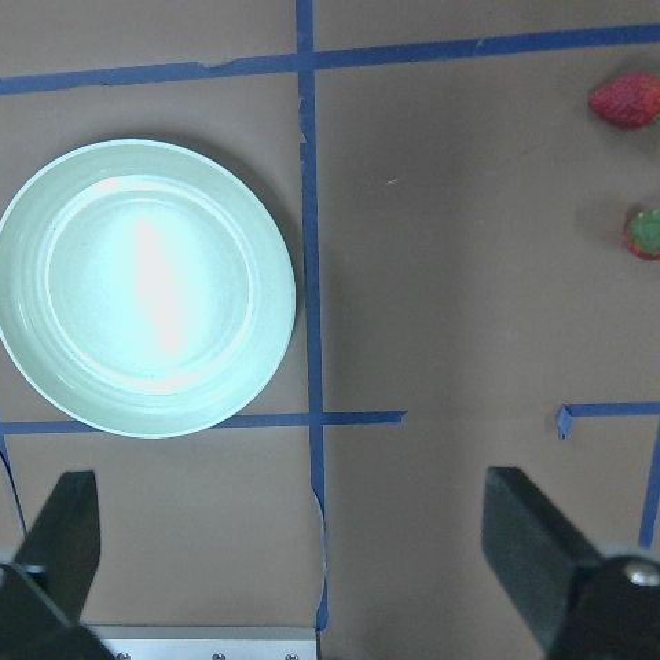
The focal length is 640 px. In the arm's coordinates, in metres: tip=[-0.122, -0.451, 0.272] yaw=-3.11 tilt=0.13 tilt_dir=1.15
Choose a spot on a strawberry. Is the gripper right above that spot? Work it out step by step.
Strawberry: at (631, 102)
Where the gripper would land: (294, 253)
Error right in the picture ≈ 0.183 m
Error up in the picture ≈ 0.089 m
Picture right, in the arm's axes = (cos(yaw), sin(yaw)) = (cos(-3.11), sin(-3.11)) = (-1.000, -0.032)
Picture up, in the arm's axes = (-sin(yaw), cos(yaw)) = (0.032, -1.000)
Move = error right * picture right + error up * picture up = 0.183 * (-1.000, -0.032) + 0.089 * (0.032, -1.000) = (-0.180, -0.095) m
New position = tip + move = (-0.122, -0.451) + (-0.180, -0.095) = (-0.302, -0.546) m
Length of the move = sqrt((-0.180)^2 + (-0.095)^2) = 0.204 m
Lined up (within 0.02 m)? 0.204 >= 0.02, so no
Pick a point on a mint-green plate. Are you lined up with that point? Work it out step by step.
Mint-green plate: at (142, 288)
Where the gripper would land: (294, 253)
Error right in the picture ≈ -0.100 m
Error up in the picture ≈ -0.022 m
Picture right, in the arm's axes = (cos(yaw), sin(yaw)) = (cos(-3.11), sin(-3.11)) = (-1.000, -0.032)
Picture up, in the arm's axes = (-sin(yaw), cos(yaw)) = (0.032, -1.000)
Move = error right * picture right + error up * picture up = -0.100 * (-1.000, -0.032) + (-0.022) * (0.032, -1.000) = (0.099, 0.025) m
New position = tip + move = (-0.122, -0.451) + (0.099, 0.025) = (-0.023, -0.426) m
Length of the move = sqrt(0.099^2 + 0.025^2) = 0.102 m
Lined up (within 0.02 m)? 0.102 >= 0.02, so no
